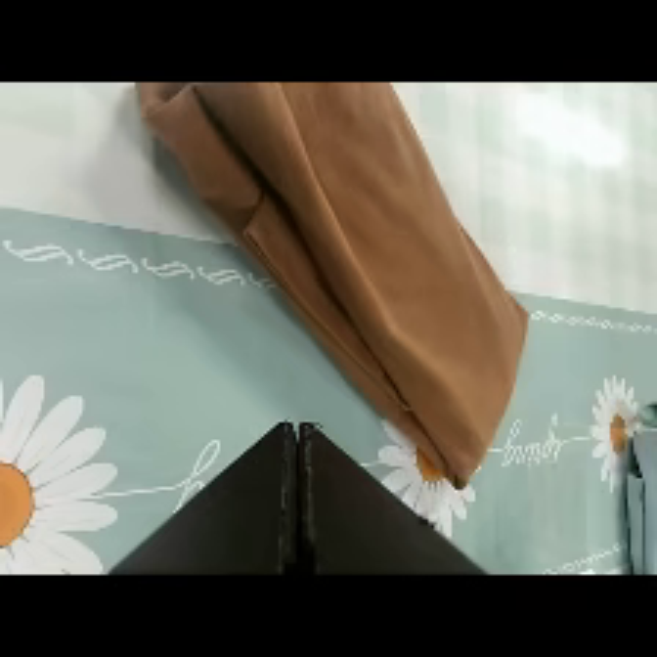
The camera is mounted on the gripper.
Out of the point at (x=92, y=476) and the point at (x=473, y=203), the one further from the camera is the point at (x=473, y=203).
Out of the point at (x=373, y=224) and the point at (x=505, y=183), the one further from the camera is the point at (x=505, y=183).
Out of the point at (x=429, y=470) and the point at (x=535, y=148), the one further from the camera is the point at (x=535, y=148).
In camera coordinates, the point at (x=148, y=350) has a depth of 36.0 cm.
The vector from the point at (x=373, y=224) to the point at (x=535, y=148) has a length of 27.9 cm.
